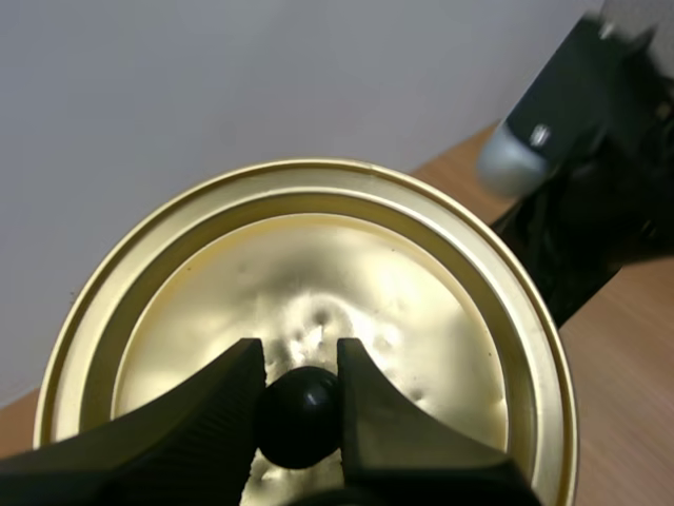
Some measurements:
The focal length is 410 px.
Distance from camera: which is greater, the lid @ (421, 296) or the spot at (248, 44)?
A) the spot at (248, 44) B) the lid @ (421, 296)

A

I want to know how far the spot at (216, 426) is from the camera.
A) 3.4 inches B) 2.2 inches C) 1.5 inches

A

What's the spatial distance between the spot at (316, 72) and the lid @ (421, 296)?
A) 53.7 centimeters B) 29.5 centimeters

B

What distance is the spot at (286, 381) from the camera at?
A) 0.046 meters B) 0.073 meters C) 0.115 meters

C

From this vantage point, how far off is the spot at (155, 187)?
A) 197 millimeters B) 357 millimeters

B

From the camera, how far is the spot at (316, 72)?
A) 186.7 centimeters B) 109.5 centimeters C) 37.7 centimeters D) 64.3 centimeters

C

